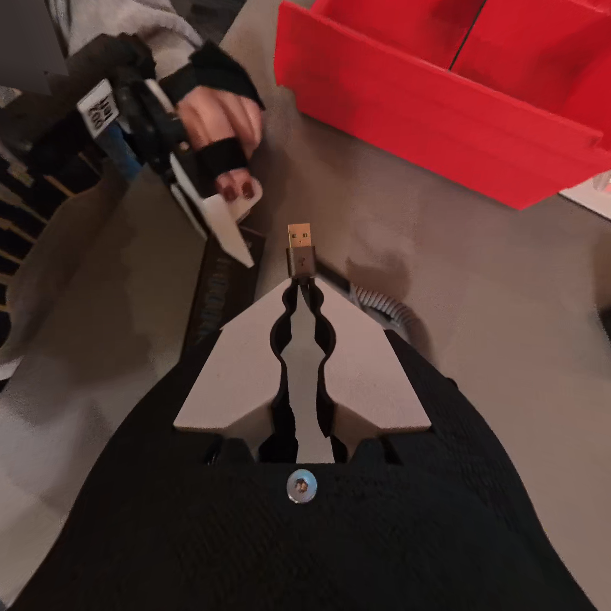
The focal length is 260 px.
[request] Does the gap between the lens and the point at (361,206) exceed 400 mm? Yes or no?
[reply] No.
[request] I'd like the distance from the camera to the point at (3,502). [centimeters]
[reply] About 23 cm.
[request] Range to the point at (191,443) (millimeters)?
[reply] About 61 mm.
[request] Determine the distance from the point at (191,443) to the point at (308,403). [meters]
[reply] About 0.20 m.
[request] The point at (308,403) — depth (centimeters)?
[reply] About 25 cm.
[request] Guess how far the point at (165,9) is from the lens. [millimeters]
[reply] About 267 mm.
